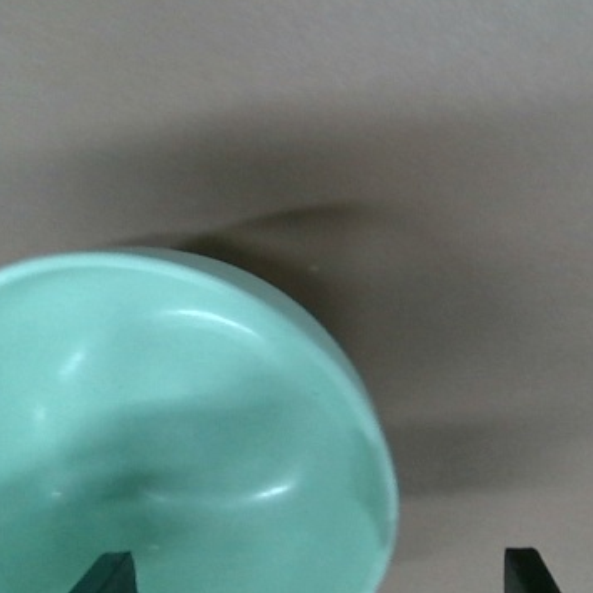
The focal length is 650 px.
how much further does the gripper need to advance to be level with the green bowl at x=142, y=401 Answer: 4.4 cm.
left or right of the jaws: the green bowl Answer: Left.
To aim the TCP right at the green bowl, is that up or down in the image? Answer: Up.
